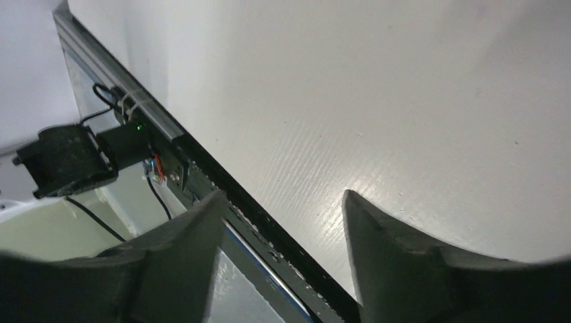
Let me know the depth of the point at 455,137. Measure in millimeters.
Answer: ~168 mm
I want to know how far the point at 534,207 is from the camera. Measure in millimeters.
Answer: ~157 mm
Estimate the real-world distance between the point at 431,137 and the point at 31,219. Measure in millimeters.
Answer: ~1079 mm
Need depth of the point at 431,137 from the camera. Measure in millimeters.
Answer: ~177 mm
